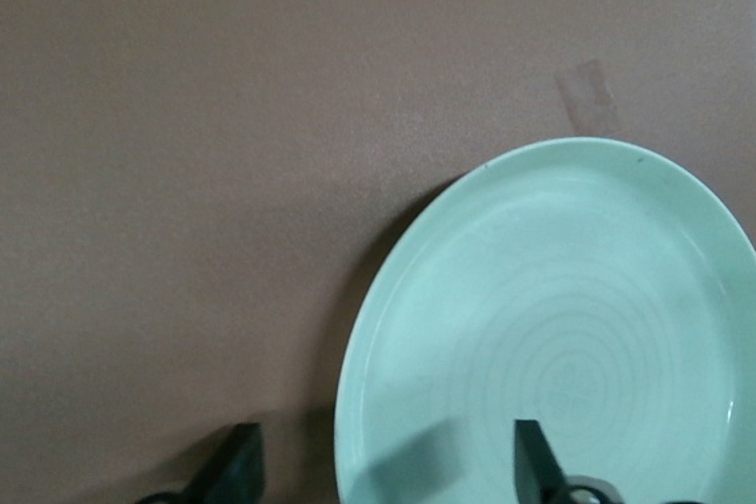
From the hand's current position, the green plate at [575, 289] is to the right.
According to the wrist camera, the green plate sits relative to the claw's center line at 43 mm up.
The along-axis distance from the fingertips to the green plate works out to 30 mm.
